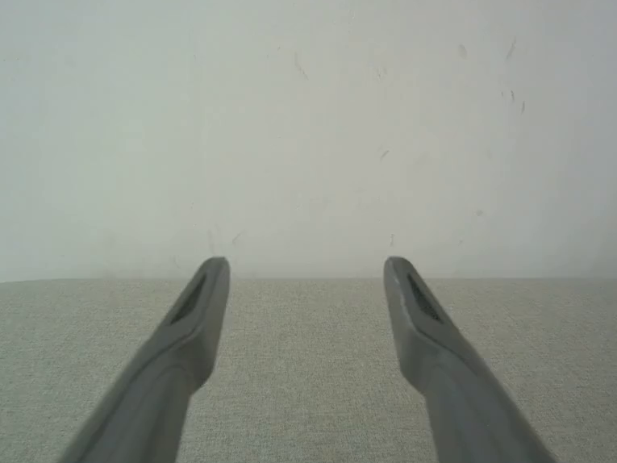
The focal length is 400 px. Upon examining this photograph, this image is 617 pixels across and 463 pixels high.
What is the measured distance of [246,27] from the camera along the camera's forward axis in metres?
0.466

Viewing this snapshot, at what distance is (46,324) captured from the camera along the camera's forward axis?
0.367 m

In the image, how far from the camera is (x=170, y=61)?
478 mm

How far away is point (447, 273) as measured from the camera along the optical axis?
64.1 centimetres

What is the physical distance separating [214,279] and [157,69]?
466 mm

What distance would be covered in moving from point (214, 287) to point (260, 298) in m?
0.308

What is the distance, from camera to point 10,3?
436 millimetres

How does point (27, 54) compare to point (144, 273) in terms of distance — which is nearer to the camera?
point (27, 54)

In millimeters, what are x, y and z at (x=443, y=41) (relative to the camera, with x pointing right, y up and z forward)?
(171, 241, 487)

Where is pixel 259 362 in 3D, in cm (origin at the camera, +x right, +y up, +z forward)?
(-3.7, -9.9, 30.9)

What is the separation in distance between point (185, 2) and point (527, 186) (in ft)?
1.738

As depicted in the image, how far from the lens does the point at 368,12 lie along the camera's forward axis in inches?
18.38

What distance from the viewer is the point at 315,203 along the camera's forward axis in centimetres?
57.6

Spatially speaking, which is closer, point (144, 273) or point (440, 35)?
point (440, 35)

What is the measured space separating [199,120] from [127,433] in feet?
1.626

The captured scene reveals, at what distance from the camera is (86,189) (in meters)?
0.545

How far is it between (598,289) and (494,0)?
362 mm

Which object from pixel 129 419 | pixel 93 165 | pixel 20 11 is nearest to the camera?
pixel 129 419

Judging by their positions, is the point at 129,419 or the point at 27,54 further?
the point at 27,54

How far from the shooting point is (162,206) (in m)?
0.562

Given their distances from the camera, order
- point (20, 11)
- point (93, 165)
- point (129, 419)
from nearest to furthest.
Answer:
1. point (129, 419)
2. point (20, 11)
3. point (93, 165)

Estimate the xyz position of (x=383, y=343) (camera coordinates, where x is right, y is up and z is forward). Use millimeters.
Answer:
(62, -93, 334)

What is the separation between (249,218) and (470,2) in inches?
15.89
